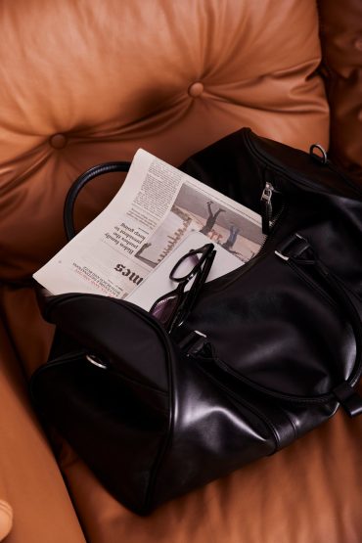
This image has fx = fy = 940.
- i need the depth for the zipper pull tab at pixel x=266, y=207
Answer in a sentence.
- From the viewpoint of this photo, the zipper pull tab at pixel x=266, y=207 is 1.39 m away.
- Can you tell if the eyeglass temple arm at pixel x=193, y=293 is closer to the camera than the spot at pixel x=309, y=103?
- Yep
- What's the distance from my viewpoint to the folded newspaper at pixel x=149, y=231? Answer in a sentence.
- The folded newspaper at pixel x=149, y=231 sits 1.42 m from the camera.
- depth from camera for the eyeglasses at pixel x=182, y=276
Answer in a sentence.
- From the viewpoint of this photo, the eyeglasses at pixel x=182, y=276 is 1.38 m away.
